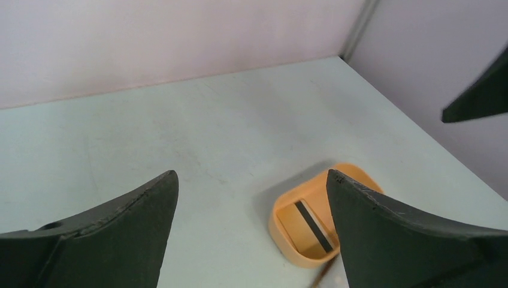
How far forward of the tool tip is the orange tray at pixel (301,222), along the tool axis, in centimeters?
7.6 centimeters

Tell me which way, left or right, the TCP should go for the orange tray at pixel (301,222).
right

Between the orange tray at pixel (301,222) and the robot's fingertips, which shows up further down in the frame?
the orange tray at pixel (301,222)

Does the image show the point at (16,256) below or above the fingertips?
below

